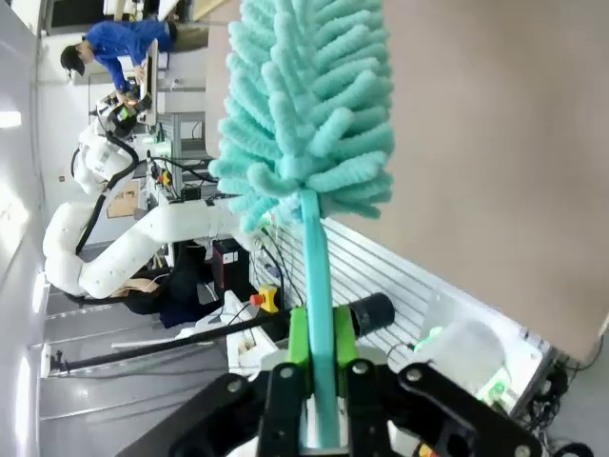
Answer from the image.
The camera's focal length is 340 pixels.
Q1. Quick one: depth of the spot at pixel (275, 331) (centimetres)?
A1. 113.1 centimetres

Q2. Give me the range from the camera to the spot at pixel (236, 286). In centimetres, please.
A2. 255.5 centimetres

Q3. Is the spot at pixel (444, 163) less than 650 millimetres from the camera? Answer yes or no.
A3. yes

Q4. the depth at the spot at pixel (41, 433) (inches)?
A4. 79.3 inches

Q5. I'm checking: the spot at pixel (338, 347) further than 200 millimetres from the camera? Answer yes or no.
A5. no

